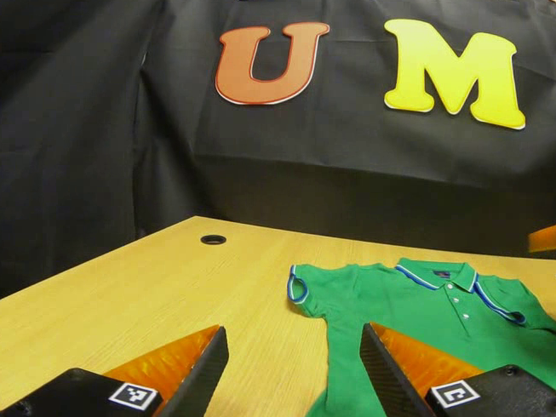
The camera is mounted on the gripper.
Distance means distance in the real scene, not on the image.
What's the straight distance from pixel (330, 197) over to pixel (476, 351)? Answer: Estimated: 455 mm.
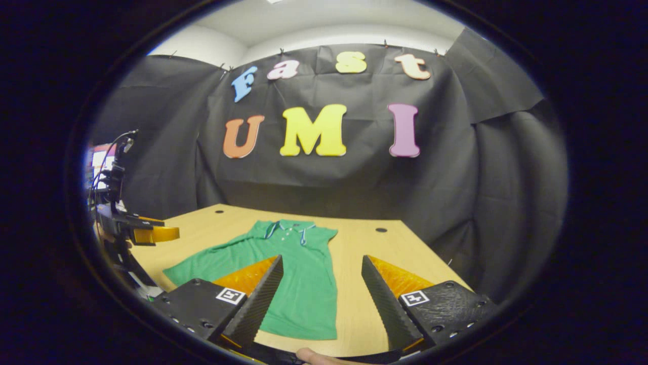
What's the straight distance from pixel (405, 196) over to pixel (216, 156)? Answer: Estimated: 1174 mm.
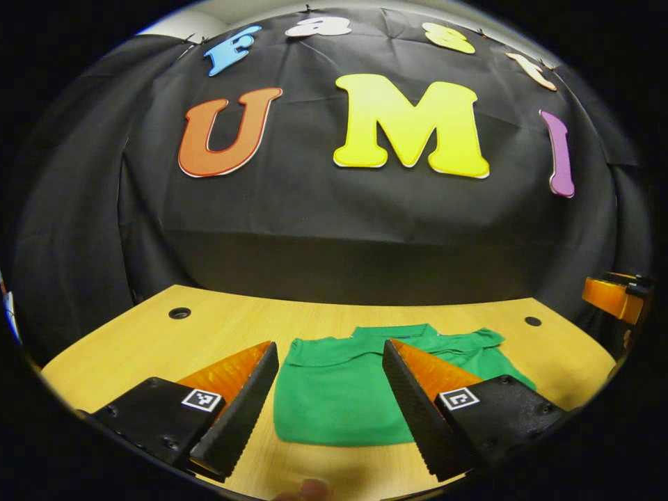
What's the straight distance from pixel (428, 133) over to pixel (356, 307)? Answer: Estimated: 453 mm.
